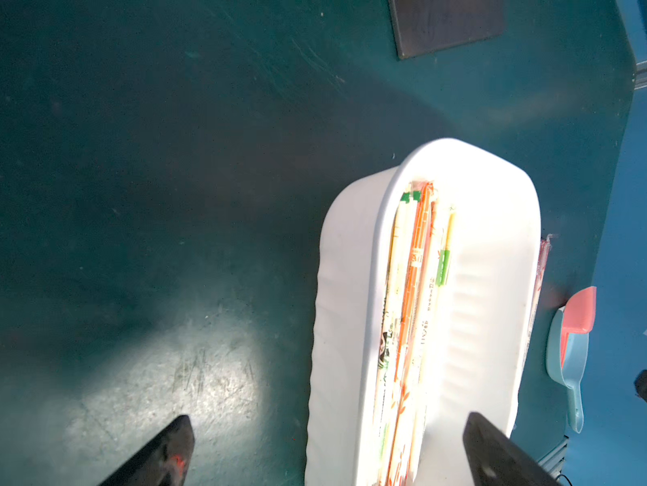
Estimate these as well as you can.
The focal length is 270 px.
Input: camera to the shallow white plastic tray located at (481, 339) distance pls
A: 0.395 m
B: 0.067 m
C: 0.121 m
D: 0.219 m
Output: D
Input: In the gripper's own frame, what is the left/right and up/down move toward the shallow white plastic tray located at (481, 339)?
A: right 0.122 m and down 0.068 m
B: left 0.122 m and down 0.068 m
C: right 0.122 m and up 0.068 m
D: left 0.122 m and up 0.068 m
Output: A
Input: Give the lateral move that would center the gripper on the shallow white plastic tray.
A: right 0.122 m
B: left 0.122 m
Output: A
